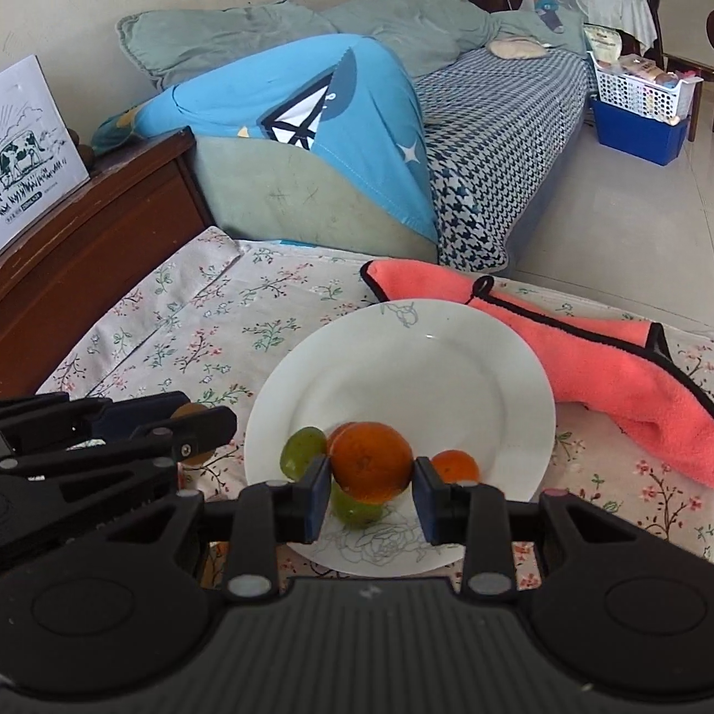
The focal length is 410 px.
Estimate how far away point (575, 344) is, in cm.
22.7
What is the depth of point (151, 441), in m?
0.127
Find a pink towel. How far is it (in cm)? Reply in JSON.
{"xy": [617, 368], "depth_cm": 21.1}
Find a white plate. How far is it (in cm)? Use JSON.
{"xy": [436, 370], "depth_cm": 28.0}
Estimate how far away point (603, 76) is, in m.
1.043
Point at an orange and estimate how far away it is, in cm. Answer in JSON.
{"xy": [369, 455], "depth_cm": 13.5}
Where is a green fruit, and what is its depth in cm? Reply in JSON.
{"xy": [306, 445], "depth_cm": 24.1}
